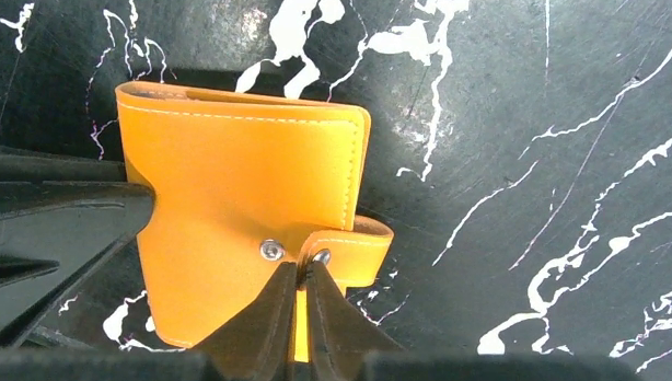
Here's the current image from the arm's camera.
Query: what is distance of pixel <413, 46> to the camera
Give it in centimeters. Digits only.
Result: 14.2
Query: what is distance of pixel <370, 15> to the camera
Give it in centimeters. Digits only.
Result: 13.7
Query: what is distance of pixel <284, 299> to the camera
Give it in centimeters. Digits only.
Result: 11.3
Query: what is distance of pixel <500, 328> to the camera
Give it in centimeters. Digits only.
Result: 20.6
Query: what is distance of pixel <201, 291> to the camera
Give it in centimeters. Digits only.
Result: 17.0
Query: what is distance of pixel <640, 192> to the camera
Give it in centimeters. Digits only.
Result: 16.9
